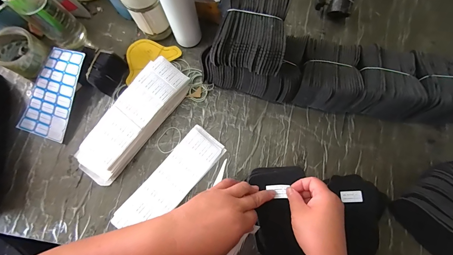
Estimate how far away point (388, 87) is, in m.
0.459
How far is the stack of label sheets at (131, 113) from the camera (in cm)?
51.1
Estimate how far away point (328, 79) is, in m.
0.463
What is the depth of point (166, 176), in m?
0.499
